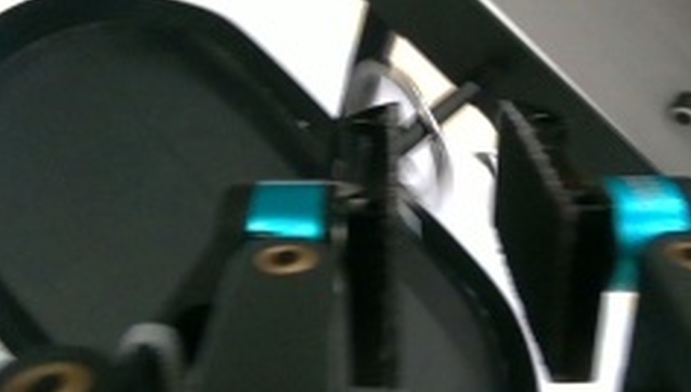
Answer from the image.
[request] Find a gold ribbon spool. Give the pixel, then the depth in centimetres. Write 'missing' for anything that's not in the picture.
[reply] missing
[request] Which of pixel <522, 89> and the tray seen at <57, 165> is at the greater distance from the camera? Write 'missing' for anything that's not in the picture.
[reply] The tray seen at <57, 165>, I'd say.
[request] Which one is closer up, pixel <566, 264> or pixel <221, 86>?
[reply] Pixel <566, 264> is nearer the lens.
